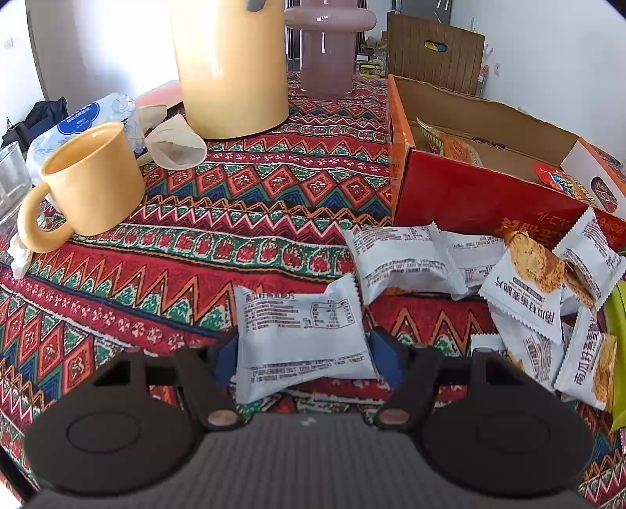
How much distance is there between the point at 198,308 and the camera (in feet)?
0.578

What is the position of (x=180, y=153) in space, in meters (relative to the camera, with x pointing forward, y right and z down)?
(0.287, -0.142, -0.119)

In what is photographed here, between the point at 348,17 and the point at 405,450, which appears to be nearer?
the point at 405,450

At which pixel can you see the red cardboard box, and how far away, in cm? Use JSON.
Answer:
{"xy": [469, 196], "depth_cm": 18.1}

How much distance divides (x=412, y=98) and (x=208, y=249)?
12.57 inches

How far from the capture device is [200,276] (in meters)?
0.193

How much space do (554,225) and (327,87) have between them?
38.1 centimetres

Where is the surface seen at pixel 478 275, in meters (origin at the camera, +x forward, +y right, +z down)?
(0.176, 0.116, 0.010)

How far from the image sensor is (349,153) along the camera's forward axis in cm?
29.4

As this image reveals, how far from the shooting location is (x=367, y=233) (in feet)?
0.620

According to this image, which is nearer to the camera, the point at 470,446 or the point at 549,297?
the point at 470,446

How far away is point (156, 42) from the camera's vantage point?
75.20 inches

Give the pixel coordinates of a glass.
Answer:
(12, 184)

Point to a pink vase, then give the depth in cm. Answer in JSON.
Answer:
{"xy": [329, 47], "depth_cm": 35.7}

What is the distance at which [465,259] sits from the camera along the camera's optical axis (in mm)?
187

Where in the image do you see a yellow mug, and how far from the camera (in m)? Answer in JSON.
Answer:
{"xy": [86, 184], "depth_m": 0.185}

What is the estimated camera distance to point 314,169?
277 mm

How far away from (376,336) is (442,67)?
3.907ft

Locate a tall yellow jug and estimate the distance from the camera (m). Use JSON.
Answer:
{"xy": [231, 67], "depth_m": 0.256}

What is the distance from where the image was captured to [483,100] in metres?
0.299

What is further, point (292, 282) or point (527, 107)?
point (527, 107)

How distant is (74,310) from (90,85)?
370.0cm

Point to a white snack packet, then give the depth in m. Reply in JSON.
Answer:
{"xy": [301, 337], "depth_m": 0.139}
